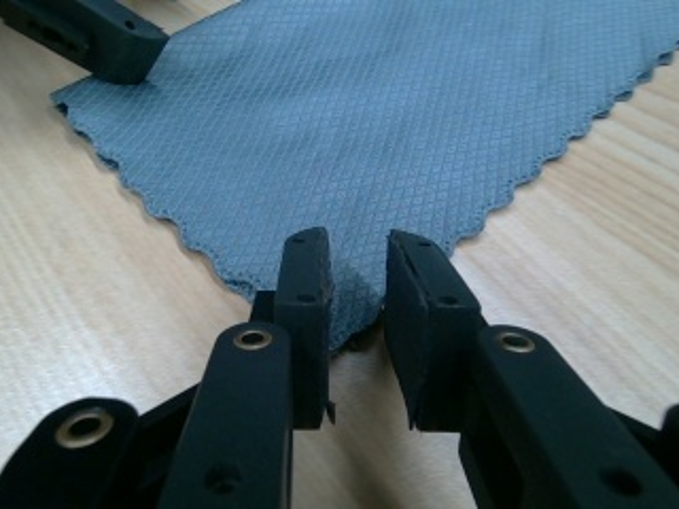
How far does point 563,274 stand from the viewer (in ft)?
0.397

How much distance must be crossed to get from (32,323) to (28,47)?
0.366 ft

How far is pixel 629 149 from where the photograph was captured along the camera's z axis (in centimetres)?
14.4

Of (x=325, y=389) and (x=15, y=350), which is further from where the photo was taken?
(x=15, y=350)

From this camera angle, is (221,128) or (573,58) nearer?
(221,128)

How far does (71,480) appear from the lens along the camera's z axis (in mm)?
47

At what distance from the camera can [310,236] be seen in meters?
0.090

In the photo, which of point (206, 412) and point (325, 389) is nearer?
point (206, 412)

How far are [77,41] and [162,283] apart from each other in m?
0.075

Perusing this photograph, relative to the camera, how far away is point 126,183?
13.0cm

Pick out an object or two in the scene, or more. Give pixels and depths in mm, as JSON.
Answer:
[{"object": "cloth", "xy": [380, 117], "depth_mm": 146}]

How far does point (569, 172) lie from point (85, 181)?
0.465 ft

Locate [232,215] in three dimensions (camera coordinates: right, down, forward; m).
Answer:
(-0.028, -0.010, 0.118)

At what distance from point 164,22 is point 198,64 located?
0.033 meters

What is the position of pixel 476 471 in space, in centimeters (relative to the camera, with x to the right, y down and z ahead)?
(2.0, 3.2, 6.8)

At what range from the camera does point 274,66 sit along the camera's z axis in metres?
0.156

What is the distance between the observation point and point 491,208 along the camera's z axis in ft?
0.426

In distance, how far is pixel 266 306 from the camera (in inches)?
3.16
